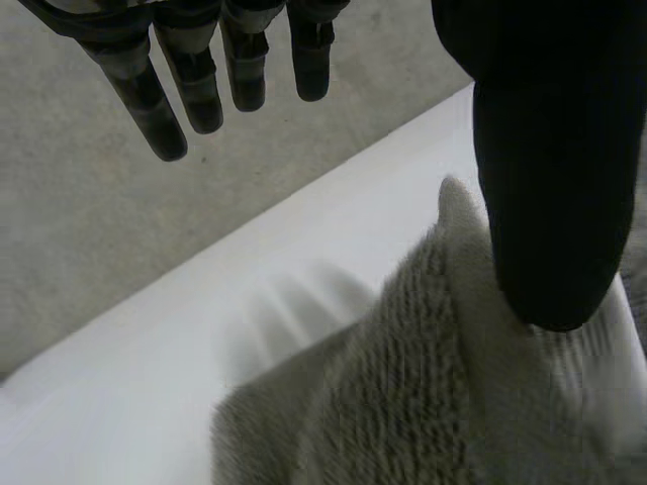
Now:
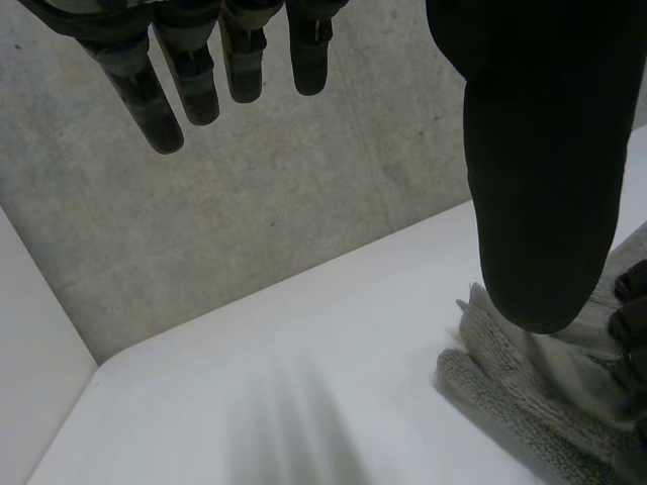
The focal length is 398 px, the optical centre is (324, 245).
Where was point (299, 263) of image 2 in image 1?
[249, 206]
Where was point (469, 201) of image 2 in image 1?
[446, 100]
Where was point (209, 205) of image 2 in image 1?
[110, 143]
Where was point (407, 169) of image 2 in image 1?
[367, 65]
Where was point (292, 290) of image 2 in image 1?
[245, 238]
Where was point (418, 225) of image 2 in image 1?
[390, 136]
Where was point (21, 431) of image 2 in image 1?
out of view
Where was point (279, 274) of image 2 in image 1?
[226, 224]
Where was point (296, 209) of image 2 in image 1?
[232, 135]
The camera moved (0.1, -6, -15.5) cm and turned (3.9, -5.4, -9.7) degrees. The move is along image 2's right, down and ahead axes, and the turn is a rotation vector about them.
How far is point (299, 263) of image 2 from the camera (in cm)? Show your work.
Match in image 1: (249, 206)
Lens distortion: small
Without the rotation = (249, 206) rotated by (-3.9, 5.4, 9.7) degrees = (293, 225)
Shift in y = 225 - 263 = -38 px
Pixels from centre = 225 - 245 = -20 px
Depth = (focal length * move down - pixels from centre * move ahead) / shift = (398 * (-6) - (-20) * (-15.5)) / (-38) = (-2388 - 310) / (-38) = -2698 / (-38) = 71.0 cm
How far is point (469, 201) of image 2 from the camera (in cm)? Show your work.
Match in image 1: (446, 100)
Lens distortion: small
Without the rotation = (446, 100) rotated by (-3.9, 5.4, 9.7) degrees = (506, 151)
Shift in y = 151 - 201 = -50 px
Pixels from centre = 151 - 245 = -94 px
Depth = (focal length * move down - pixels from centre * move ahead) / shift = (398 * (-6) - (-94) * (-15.5)) / (-50) = (-2388 - 1457) / (-50) = -3845 / (-50) = 76.9 cm
